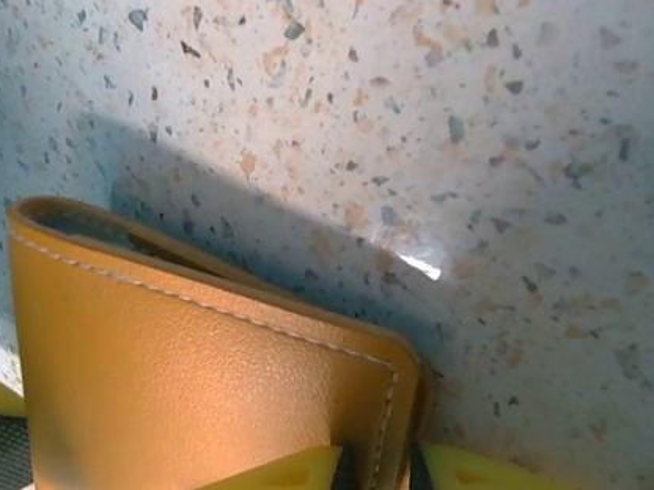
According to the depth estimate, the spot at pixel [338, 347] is 8.3 centimetres from the camera.
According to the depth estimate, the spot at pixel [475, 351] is 8.3 centimetres from the camera.
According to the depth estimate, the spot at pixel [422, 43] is 7.2 centimetres from the camera.
